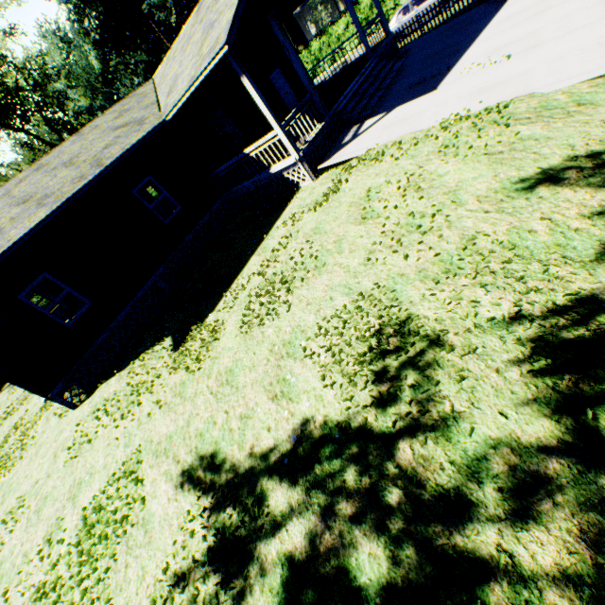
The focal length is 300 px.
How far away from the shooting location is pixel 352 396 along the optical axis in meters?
4.00

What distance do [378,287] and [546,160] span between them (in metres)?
3.33

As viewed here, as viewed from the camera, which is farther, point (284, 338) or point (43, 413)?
point (43, 413)

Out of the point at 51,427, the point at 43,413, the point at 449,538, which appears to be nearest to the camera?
the point at 449,538

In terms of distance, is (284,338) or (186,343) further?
(186,343)

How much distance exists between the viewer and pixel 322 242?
6938 mm

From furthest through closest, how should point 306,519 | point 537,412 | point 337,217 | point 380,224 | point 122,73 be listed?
1. point 122,73
2. point 337,217
3. point 380,224
4. point 306,519
5. point 537,412

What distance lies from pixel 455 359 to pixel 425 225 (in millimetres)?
2611

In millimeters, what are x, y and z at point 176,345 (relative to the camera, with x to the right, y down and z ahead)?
(-3530, 1203, 8461)

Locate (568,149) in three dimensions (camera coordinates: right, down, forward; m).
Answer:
(4.20, -2.41, 4.77)

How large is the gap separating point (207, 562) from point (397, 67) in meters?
16.6

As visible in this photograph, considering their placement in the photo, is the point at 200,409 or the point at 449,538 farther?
the point at 200,409

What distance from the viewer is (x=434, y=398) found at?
11.0ft

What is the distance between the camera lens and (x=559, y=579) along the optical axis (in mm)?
2367

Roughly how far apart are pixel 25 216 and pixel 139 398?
6.68 meters

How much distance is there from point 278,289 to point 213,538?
4.33 meters

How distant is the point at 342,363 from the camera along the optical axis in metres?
4.46

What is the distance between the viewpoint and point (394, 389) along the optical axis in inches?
148

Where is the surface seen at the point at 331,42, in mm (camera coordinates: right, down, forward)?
(3074, -27765, 32250)

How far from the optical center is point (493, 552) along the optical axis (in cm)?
251

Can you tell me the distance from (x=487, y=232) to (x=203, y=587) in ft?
19.5

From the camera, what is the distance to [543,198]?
4.39 metres

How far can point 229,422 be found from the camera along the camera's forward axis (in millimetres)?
5031
